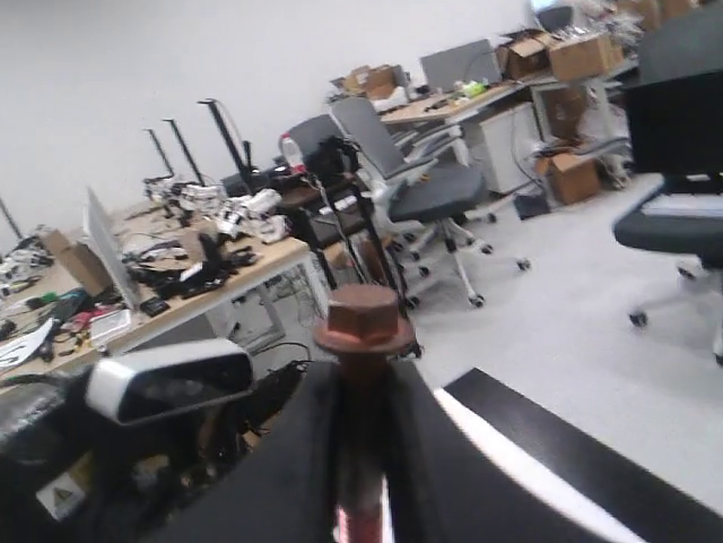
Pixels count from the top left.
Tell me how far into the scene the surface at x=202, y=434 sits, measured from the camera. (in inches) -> About 10.2 in
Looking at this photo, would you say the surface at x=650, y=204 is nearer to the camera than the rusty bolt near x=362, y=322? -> No
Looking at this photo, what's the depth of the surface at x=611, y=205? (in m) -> About 3.162 m
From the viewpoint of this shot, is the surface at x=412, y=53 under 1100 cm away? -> Yes
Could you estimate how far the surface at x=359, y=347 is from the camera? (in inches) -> About 4.3 in
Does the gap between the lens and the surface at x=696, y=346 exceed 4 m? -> No
